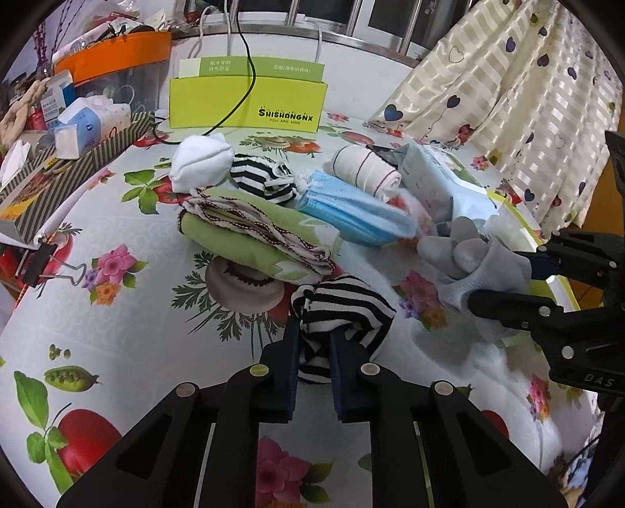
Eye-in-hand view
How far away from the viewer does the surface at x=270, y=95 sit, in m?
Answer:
about 0.323 m
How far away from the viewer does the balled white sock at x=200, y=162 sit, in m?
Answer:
about 0.177 m
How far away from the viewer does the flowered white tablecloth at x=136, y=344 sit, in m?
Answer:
about 0.110 m
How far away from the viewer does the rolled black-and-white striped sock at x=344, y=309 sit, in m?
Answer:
about 0.114 m
